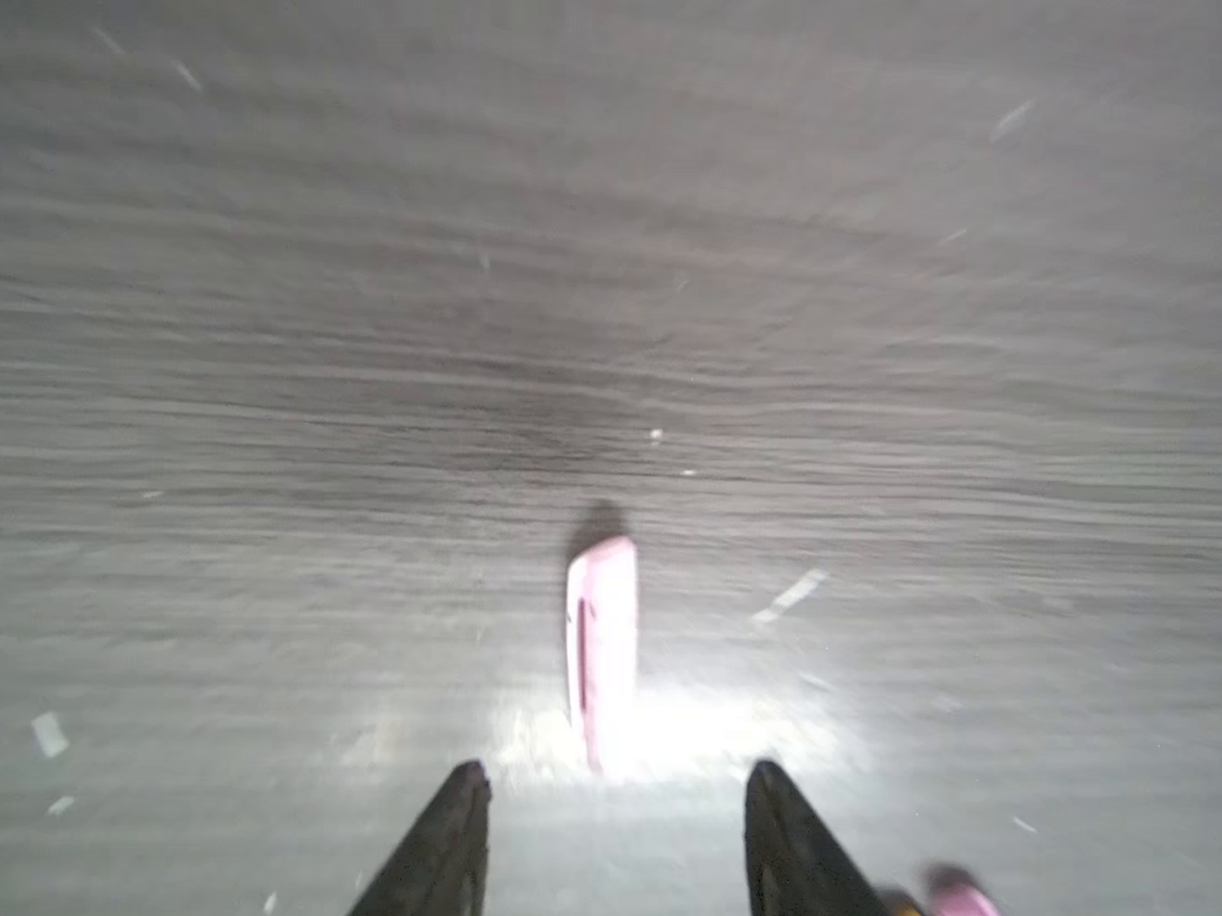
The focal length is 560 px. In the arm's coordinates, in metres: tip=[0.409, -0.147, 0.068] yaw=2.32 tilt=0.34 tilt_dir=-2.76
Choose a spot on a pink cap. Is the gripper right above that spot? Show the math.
Pink cap: at (602, 633)
Where the gripper would land: (583, 670)
Error right in the image ≈ 0.004 m
Error up in the image ≈ 0.010 m
Image right, in the arm's axes = (cos(yaw), sin(yaw)) = (cos(2.32), sin(2.32)) = (-0.681, 0.732)
Image up, in the arm's axes = (-sin(yaw), cos(yaw)) = (-0.732, -0.681)
Move = error right × image right + error up × image up = 0.004 × (-0.681, 0.732) + 0.010 × (-0.732, -0.681) = (-0.010, -0.004) m
New position = tip + move = (0.409, -0.147) + (-0.010, -0.004) = (0.399, -0.151) m
Distance to move = √((-0.010)² + (-0.004)²) = 0.011 m
Lined up (within 0.02 m)? 0.011 < 0.02, so yes
